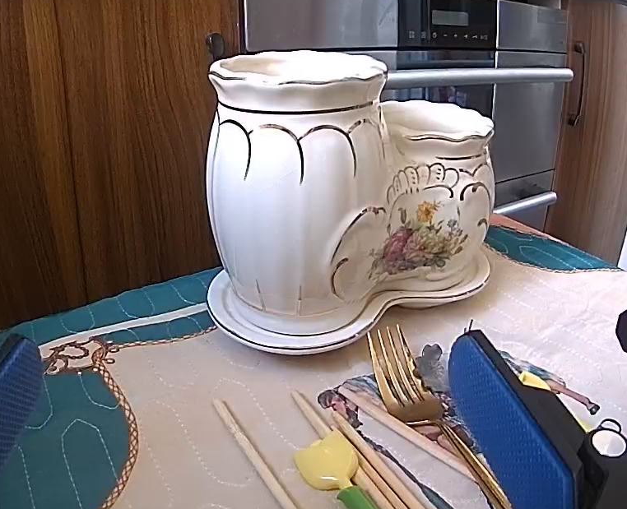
Is the spot at (363, 424) out past 20 in from the camera? (Y/N) N
Is the spot at (500, 42) out past 19 in from the camera? (Y/N) Y
Is the spot at (222, 205) out past 21 in from the camera? (Y/N) N
